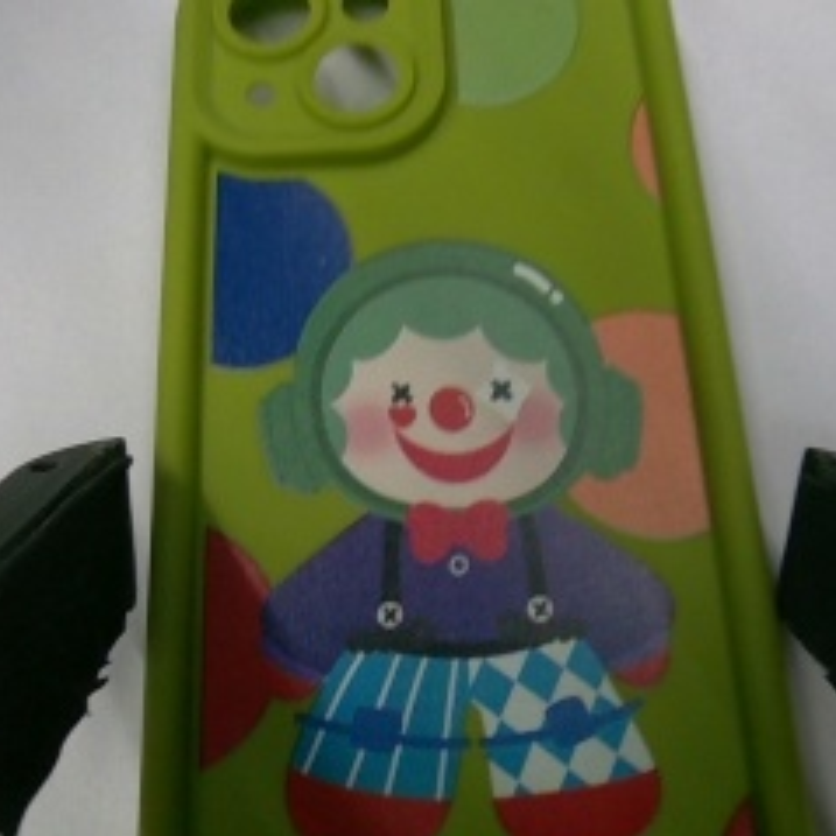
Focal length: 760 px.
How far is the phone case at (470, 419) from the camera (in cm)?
9.6
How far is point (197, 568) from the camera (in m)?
0.094
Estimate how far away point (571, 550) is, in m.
0.092
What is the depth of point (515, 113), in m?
0.108
